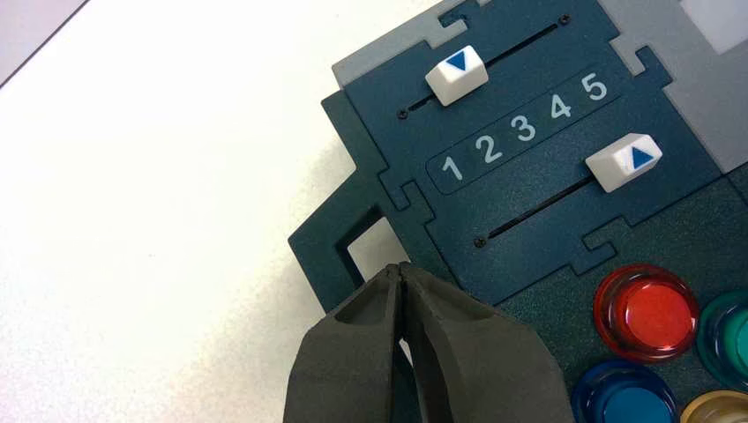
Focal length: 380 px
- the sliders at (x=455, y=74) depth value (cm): 13
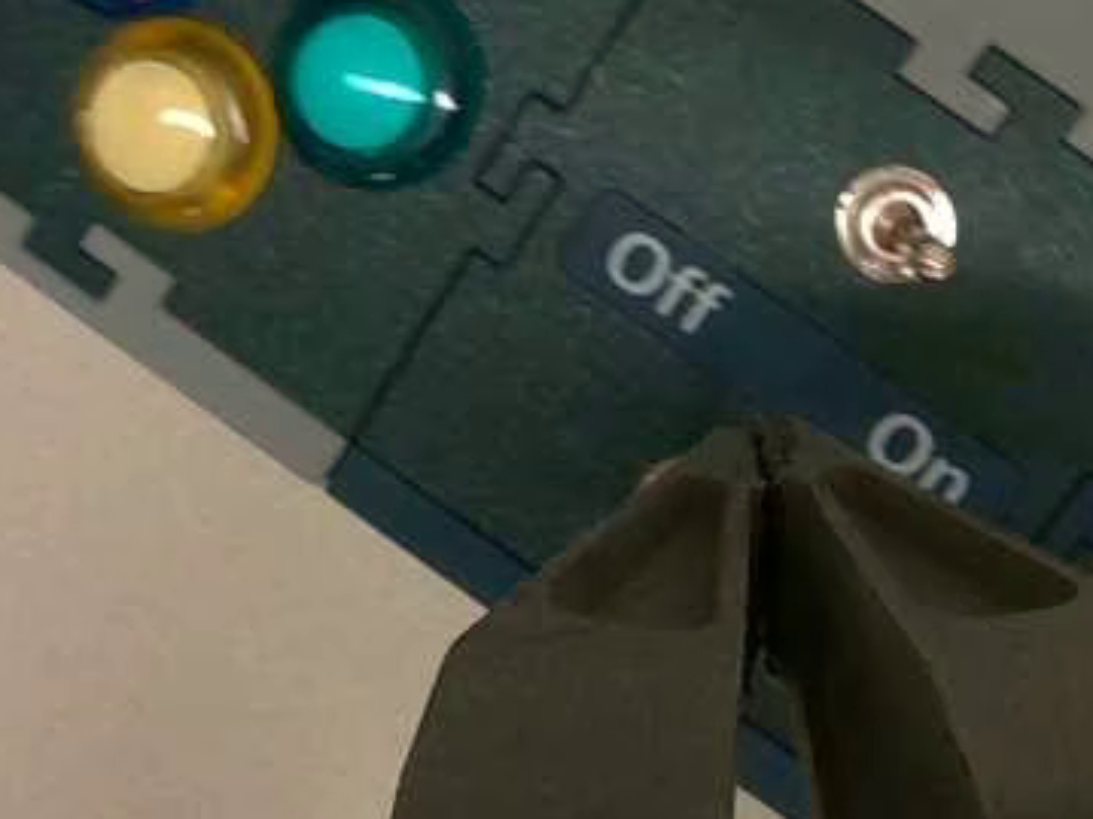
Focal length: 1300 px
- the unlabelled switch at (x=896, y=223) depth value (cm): 19
